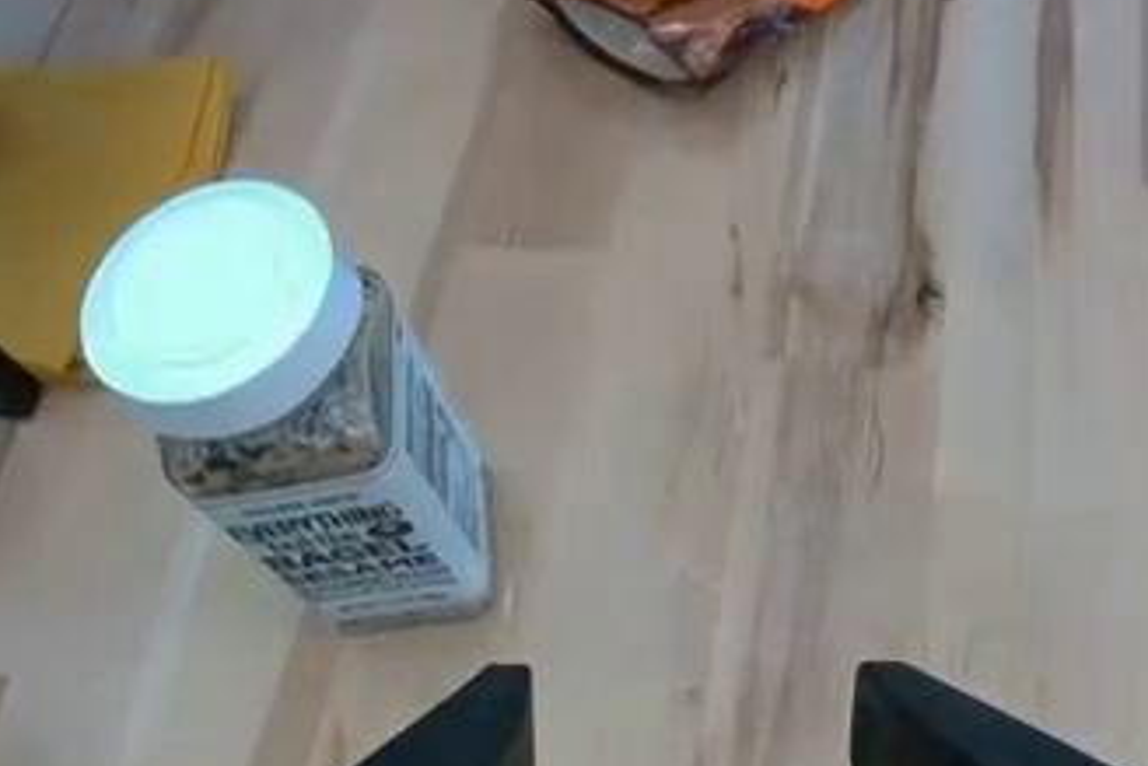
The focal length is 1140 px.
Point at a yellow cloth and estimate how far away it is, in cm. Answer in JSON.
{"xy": [99, 138], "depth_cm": 35.8}
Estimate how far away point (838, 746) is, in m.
0.240
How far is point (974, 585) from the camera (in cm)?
24.8
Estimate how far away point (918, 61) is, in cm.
31.2
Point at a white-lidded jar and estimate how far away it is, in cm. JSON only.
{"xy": [246, 337], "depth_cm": 18.0}
